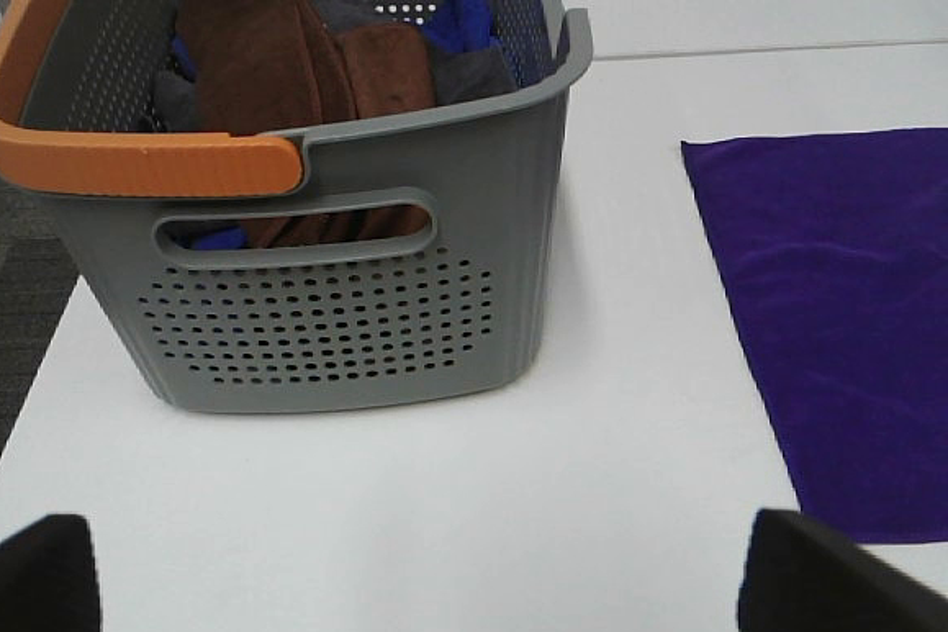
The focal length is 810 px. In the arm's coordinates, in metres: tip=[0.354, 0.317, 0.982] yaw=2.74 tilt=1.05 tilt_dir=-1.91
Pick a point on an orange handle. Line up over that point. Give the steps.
Orange handle: pixel (131, 156)
Going straight down, the gripper lands: below the image
Offset right in the image ≈ -0.122 m
Offset up in the image ≈ 0.218 m
Image right, in the arm's axes = (cos(yaw), sin(yaw)) = (cos(2.74), sin(2.74)) = (-0.920, 0.391)
Image up, in the arm's axes = (-sin(yaw), cos(yaw)) = (-0.391, -0.920)
Move = offset right × image right + offset up × image up = -0.122 × (-0.920, 0.391) + 0.218 × (-0.391, -0.920) = (0.027, -0.248) m
New position = tip + move = (0.354, 0.317) + (0.027, -0.248) = (0.381, 0.069) m
Length of the move = √(0.027² + (-0.248)²) = 0.249 m
Lined up before the move (within 0.02 m)? 0.249 ≥ 0.02, so no
